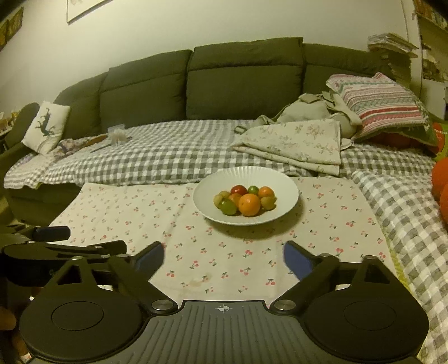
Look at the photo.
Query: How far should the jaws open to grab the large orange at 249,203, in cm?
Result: 4.0 cm
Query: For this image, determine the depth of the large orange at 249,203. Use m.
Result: 0.369 m
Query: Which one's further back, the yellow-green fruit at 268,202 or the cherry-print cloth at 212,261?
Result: the yellow-green fruit
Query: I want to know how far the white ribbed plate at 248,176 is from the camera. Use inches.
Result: 19.1 in
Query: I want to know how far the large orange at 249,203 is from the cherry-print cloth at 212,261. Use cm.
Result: 12.0 cm
